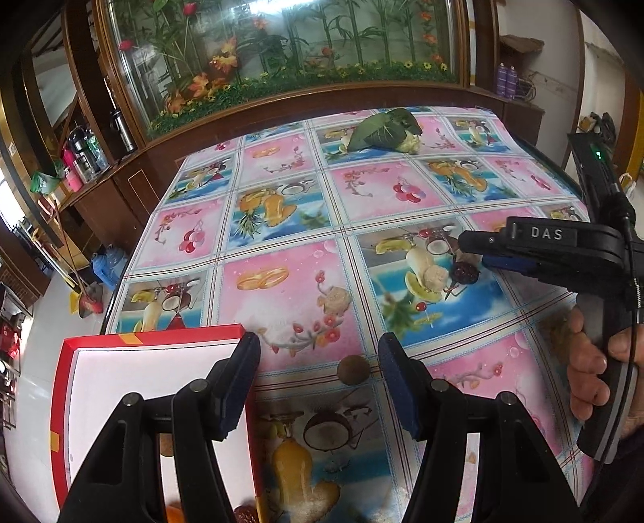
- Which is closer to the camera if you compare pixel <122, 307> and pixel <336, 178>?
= pixel <122, 307>
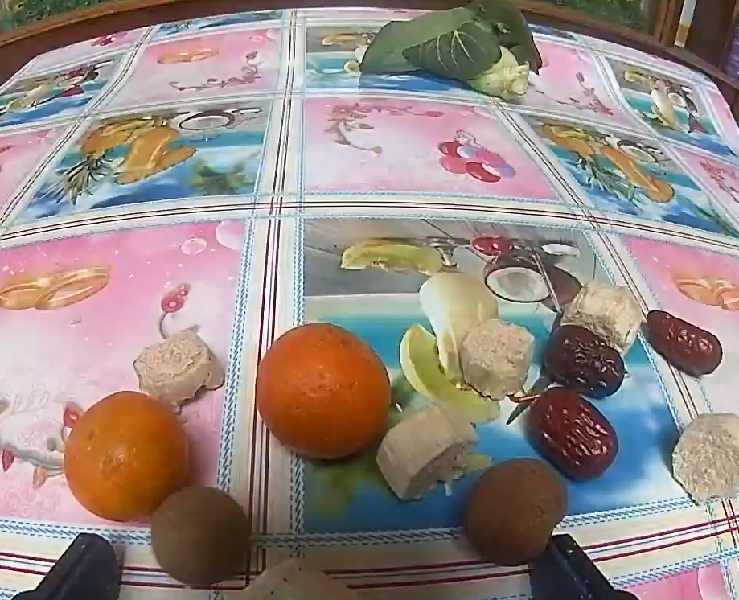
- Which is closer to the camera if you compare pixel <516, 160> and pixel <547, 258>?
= pixel <547, 258>
